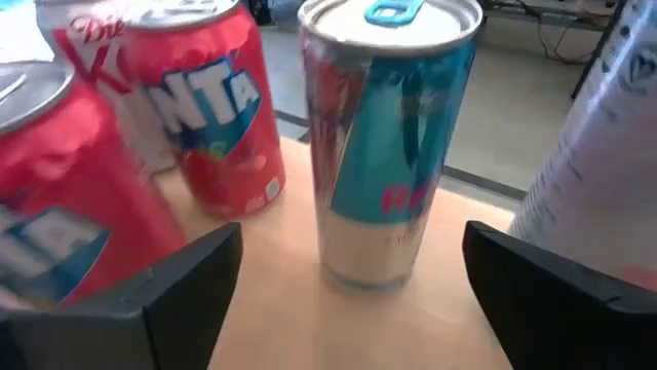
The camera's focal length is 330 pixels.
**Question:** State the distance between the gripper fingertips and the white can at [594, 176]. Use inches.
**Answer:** 2.7 inches.

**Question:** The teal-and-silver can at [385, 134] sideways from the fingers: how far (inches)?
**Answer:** Right by 0.3 inches.

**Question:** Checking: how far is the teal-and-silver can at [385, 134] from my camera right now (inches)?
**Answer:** 4.0 inches.

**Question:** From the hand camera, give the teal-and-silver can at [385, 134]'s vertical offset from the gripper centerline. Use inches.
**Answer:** Up by 1.3 inches.

